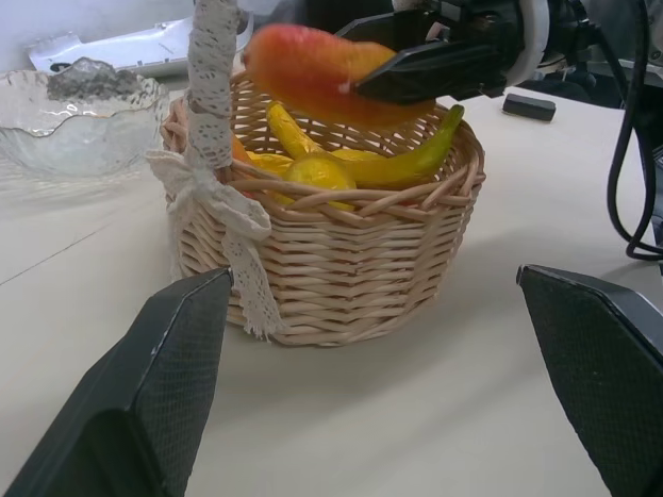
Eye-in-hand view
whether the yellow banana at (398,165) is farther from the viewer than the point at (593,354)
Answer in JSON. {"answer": true}
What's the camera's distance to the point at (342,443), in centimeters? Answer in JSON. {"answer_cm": 20.8}
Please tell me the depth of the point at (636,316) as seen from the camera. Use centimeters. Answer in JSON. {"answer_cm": 6.7}
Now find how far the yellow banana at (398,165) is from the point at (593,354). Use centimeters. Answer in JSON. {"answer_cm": 19.7}
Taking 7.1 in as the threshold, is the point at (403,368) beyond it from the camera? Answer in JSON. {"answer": true}
